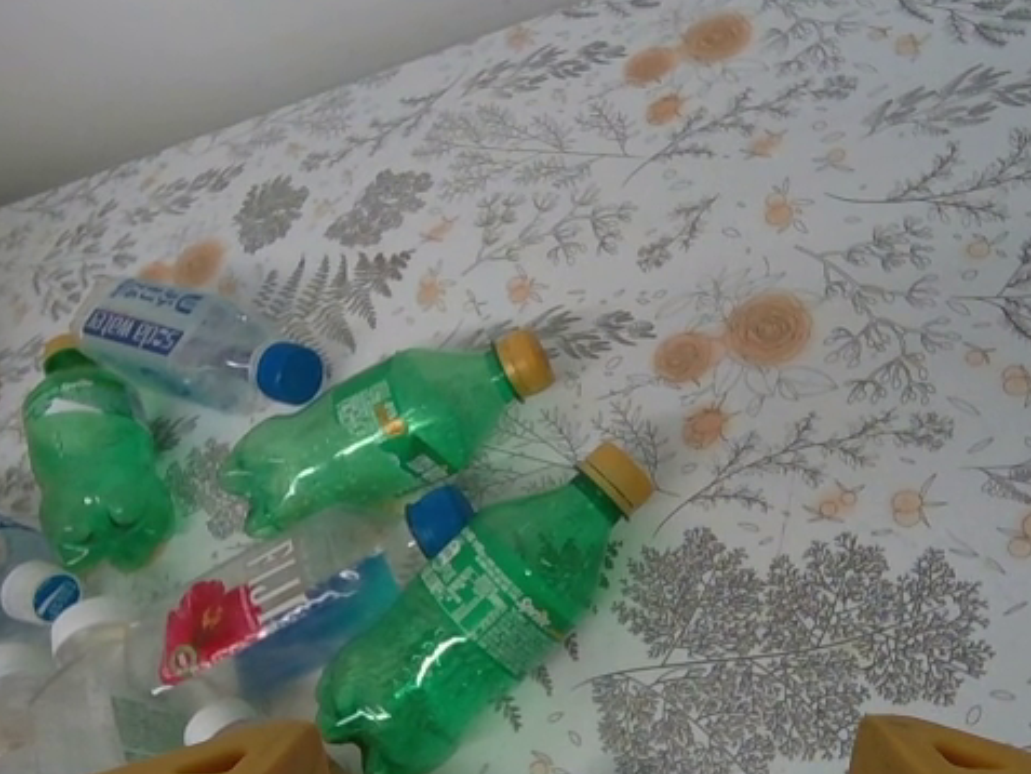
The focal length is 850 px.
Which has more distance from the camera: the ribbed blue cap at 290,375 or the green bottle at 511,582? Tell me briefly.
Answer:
The ribbed blue cap.
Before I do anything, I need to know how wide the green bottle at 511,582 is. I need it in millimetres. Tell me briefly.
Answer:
Close to 58 millimetres.
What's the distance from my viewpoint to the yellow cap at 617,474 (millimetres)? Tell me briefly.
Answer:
Roughly 340 millimetres from the viewpoint.
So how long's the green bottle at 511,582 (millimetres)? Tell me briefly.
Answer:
Somewhere around 153 millimetres.
